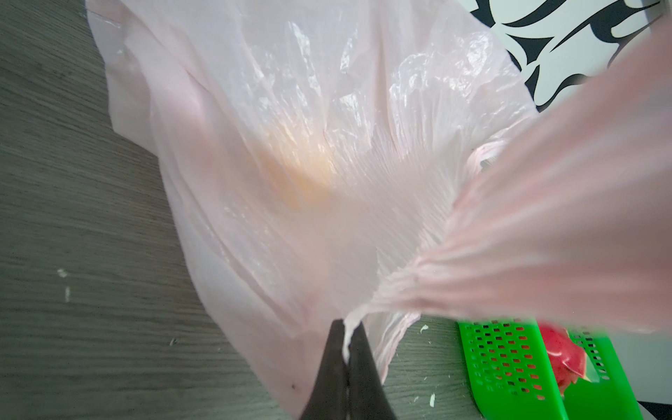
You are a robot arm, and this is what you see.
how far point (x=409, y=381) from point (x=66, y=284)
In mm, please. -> roughly 266 mm
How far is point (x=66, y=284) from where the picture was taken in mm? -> roughly 123 mm
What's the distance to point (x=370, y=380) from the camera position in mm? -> roughly 66 mm
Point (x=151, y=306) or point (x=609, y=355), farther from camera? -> point (x=609, y=355)
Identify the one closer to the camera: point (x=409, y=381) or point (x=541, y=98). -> point (x=409, y=381)
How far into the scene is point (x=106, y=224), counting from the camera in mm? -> roughly 142 mm
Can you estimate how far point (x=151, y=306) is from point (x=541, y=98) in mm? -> roughly 967 mm
